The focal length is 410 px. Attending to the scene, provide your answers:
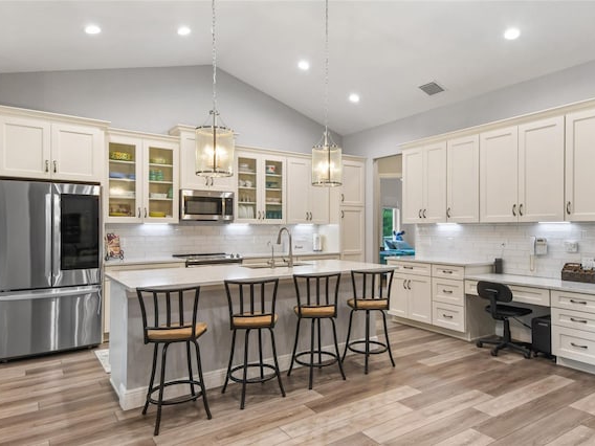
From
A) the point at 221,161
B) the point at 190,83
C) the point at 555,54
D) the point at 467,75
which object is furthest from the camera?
the point at 190,83

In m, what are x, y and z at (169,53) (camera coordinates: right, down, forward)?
(-1.71, -2.26, 5.58)

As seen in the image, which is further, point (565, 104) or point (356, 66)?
point (356, 66)

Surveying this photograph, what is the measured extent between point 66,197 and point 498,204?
5.01 meters

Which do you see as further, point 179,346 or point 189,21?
point 189,21

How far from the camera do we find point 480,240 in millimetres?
5477

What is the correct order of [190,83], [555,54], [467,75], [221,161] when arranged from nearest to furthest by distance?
1. [221,161]
2. [555,54]
3. [467,75]
4. [190,83]

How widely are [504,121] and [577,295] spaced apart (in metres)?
2.10

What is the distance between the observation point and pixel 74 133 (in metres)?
4.93

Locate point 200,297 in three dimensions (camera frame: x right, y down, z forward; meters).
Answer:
(-0.83, 0.64, 3.59)

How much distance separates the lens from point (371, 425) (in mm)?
2907

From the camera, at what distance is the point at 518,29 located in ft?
13.5

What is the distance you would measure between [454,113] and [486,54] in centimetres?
122

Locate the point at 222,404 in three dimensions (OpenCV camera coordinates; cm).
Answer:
(-59, 143, 329)

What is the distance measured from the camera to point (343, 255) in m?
7.18

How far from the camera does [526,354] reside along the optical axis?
4306 mm

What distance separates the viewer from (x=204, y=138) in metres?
3.32

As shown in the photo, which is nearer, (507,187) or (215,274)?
(215,274)

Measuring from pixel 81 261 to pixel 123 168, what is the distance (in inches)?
56.4

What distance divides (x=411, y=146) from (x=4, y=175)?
5074 millimetres

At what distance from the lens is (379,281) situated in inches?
185

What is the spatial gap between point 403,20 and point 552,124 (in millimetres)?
1943

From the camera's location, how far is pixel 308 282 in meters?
3.68
